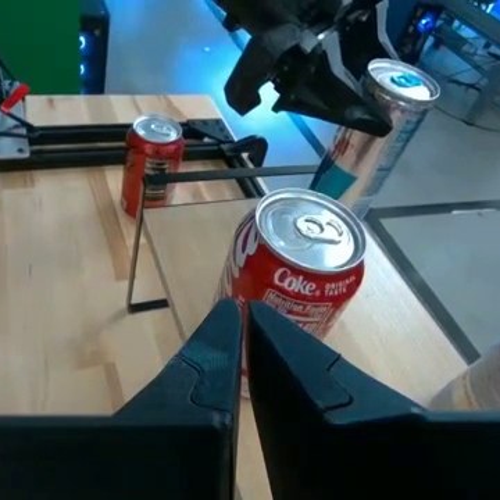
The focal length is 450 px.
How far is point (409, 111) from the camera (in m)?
0.303
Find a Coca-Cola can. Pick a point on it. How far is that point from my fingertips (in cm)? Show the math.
Where the fingertips would meet: at (252, 322), depth ≈ 10.9 cm
Coca-Cola can: at (296, 263), depth ≈ 19.6 cm
Forward = object depth − fingertip depth = 19.6 − 10.9 = 8.7 cm
Right of the fingertips ≈ 2.8 cm
Down from the fingertips ≈ -1.1 cm
Total distance = √(forward² + right² + down²) = √(8.7² + 2.8² + (-1.1)²) = 9.2 cm
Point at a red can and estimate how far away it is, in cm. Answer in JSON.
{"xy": [157, 132], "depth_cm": 50.2}
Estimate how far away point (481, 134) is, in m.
2.853
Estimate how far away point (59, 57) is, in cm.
149.6
